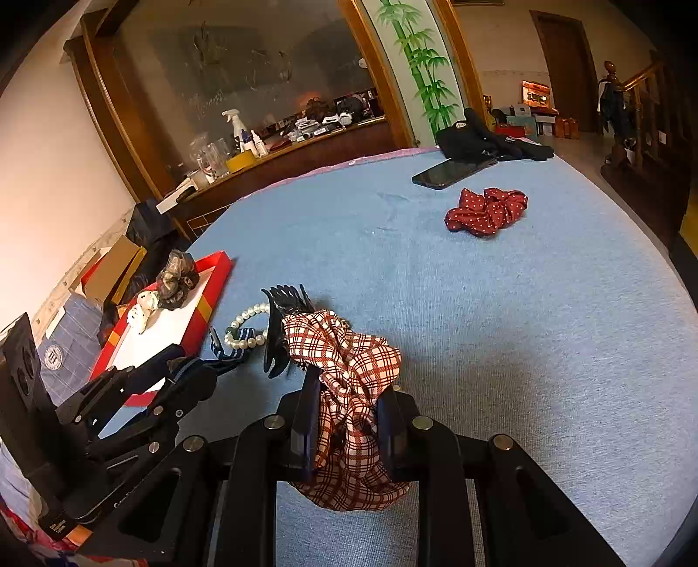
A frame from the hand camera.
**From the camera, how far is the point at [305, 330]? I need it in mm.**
118

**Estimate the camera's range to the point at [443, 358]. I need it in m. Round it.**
0.18

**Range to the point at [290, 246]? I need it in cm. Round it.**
39

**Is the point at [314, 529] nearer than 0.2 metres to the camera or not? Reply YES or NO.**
YES.

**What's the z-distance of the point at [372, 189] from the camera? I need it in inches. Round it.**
18

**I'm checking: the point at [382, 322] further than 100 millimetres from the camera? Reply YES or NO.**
YES.

